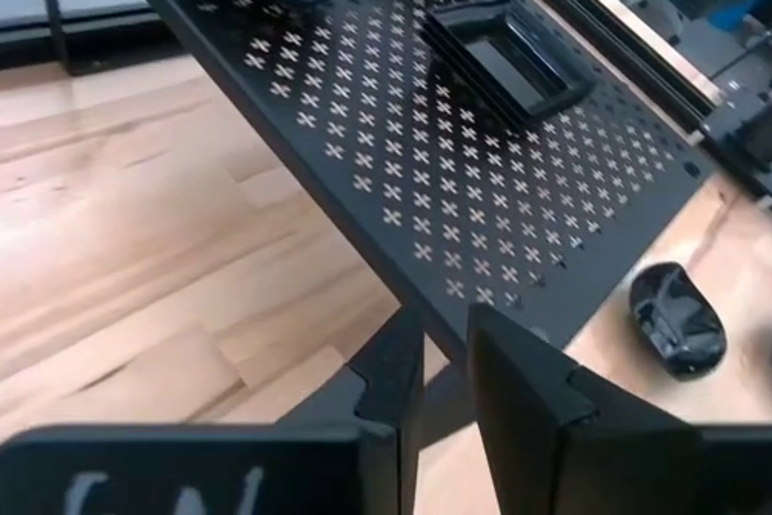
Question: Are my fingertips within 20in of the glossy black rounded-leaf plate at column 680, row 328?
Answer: Yep

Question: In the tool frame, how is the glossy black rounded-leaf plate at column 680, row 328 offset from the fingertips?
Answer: 7.9in right, 5.2in down and 9.2in forward

